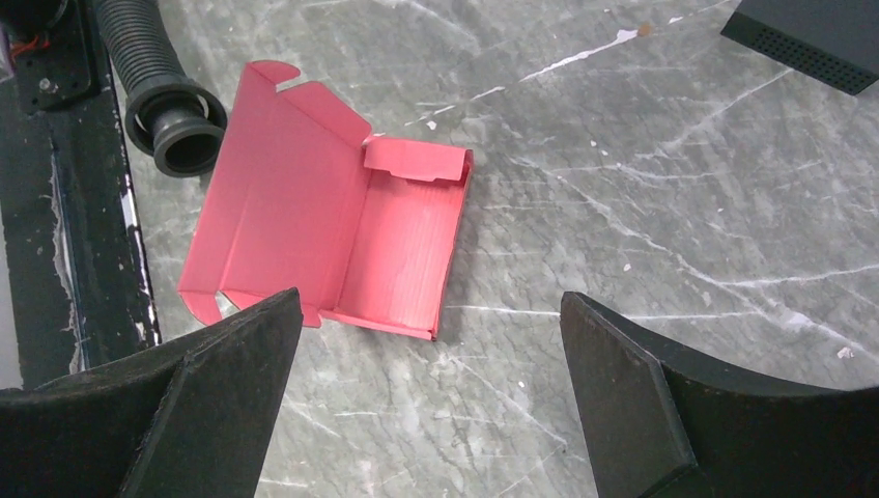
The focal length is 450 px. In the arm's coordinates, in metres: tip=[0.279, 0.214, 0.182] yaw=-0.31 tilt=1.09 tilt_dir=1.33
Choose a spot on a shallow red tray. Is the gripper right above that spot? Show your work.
Shallow red tray: at (334, 202)
Going straight down, the gripper lands at: (473, 326)
Offset right in the picture ≈ -0.092 m
Offset up in the picture ≈ 0.083 m
Picture right, in the arm's axes = (cos(yaw), sin(yaw)) = (cos(-0.31), sin(-0.31)) = (0.952, -0.305)
Picture up, in the arm's axes = (-sin(yaw), cos(yaw)) = (0.305, 0.952)
Move = offset right × picture right + offset up × picture up = -0.092 × (0.952, -0.305) + 0.083 × (0.305, 0.952) = (-0.062, 0.107) m
New position = tip + move = (0.279, 0.214) + (-0.062, 0.107) = (0.217, 0.321) m
Distance to move = √((-0.062)² + 0.107²) = 0.124 m
Lined up (within 0.02 m)? 0.124 ≥ 0.02, so no
